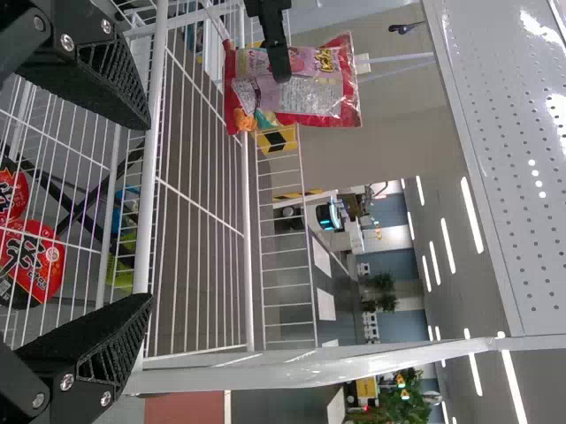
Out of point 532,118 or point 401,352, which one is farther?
point 532,118

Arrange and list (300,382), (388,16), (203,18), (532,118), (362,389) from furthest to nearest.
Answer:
(362,389) > (388,16) > (203,18) > (532,118) > (300,382)

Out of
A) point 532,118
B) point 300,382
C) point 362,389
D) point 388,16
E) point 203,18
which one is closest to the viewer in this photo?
point 300,382

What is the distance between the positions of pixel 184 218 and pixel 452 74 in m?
0.471

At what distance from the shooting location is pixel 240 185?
0.578m

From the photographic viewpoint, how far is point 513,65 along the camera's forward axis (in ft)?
1.748

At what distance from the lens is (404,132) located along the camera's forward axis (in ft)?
5.867

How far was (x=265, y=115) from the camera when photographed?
0.559 meters

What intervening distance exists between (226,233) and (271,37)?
0.868 ft

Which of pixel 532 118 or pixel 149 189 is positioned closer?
pixel 149 189

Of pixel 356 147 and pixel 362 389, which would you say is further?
pixel 362 389

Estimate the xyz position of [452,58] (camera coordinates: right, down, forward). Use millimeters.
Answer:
(269, -247, 561)

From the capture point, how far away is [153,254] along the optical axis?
1.051ft

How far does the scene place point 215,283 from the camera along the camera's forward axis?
438 millimetres

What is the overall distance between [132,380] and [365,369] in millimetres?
175

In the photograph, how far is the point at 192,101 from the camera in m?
0.450

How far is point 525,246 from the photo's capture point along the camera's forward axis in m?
0.453

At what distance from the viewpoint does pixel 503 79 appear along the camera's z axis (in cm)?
53.1

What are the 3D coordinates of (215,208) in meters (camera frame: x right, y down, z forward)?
(-0.096, -0.001, 0.469)

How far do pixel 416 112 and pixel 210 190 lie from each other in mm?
1435

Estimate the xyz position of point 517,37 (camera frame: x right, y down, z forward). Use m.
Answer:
(0.365, -0.274, 0.546)

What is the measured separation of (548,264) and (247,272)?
0.406 m

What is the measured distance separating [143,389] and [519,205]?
0.493m
